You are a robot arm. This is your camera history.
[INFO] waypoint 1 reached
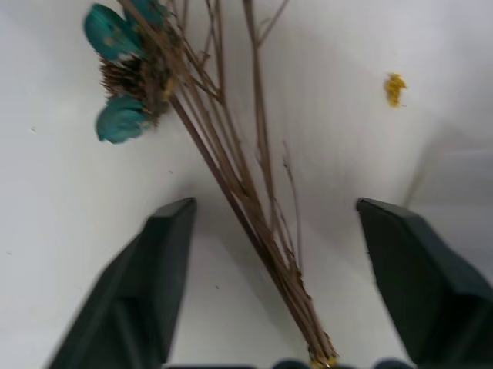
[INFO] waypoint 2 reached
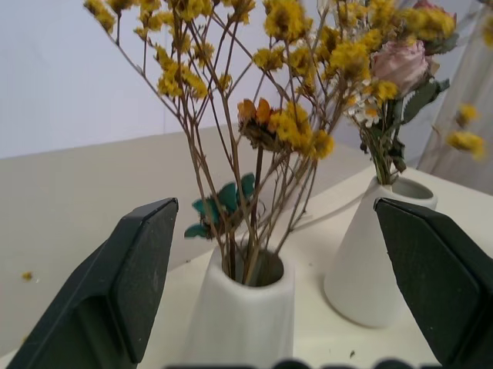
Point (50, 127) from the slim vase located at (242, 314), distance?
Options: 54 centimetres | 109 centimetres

54 centimetres

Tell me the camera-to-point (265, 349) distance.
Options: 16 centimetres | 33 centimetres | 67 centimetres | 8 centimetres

16 centimetres

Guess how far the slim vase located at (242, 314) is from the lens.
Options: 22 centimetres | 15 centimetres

15 centimetres

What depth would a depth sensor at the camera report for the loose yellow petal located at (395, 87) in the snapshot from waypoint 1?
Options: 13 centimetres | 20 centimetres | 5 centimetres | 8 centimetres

13 centimetres

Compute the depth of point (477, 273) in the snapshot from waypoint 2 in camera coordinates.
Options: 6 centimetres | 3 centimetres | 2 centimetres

6 centimetres

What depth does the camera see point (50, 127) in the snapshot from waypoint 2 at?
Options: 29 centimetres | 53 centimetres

53 centimetres

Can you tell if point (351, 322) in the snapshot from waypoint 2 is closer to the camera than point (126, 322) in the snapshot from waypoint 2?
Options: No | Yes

No

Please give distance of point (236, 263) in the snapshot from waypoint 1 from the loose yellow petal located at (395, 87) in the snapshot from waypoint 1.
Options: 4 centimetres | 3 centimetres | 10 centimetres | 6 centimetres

10 centimetres

